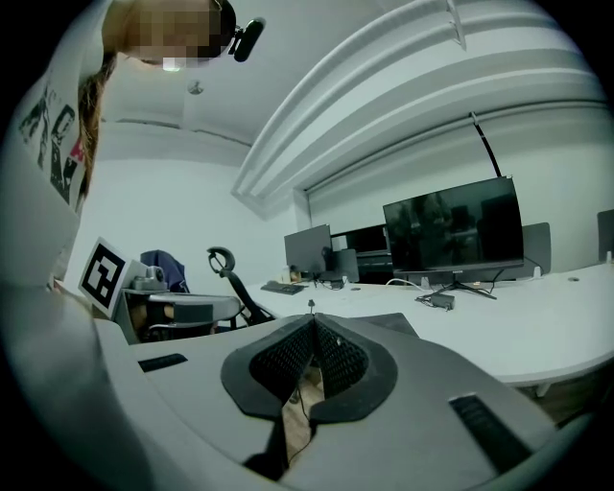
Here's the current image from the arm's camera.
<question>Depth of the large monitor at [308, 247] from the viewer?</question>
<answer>46.7 inches</answer>
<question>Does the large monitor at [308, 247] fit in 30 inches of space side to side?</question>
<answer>yes</answer>
